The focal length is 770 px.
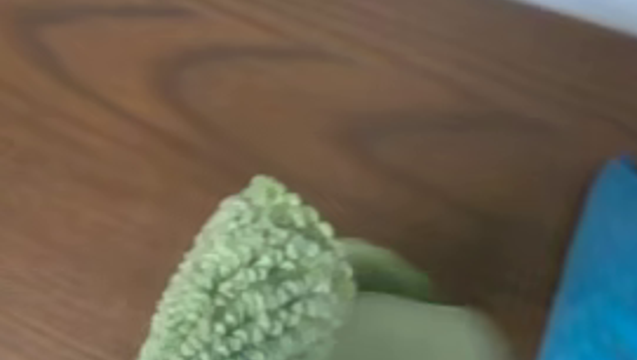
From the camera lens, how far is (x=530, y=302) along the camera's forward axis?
405mm

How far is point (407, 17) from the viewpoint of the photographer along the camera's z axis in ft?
1.470

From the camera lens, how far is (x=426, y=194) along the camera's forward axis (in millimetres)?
417

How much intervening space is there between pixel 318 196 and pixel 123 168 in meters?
0.105

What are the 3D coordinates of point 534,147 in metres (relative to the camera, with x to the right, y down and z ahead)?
(0.109, -0.016, 0.431)

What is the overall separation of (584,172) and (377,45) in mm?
125

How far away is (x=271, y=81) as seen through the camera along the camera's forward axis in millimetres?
428

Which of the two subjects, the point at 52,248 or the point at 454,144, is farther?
the point at 454,144

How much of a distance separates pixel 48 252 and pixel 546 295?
0.255 m

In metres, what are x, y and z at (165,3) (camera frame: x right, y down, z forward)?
(-0.088, -0.101, 0.437)

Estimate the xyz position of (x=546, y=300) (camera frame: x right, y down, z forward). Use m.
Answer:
(0.110, 0.061, 0.406)

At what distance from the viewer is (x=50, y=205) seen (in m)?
0.394

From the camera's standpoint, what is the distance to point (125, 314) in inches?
14.98

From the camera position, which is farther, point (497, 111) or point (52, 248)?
point (497, 111)

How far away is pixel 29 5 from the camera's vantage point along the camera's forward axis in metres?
0.429

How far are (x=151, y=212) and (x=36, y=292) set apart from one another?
0.074m

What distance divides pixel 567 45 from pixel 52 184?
0.288m

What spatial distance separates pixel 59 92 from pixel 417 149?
0.647 ft

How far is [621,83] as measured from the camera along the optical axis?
0.447 meters

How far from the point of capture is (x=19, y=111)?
0.408 metres
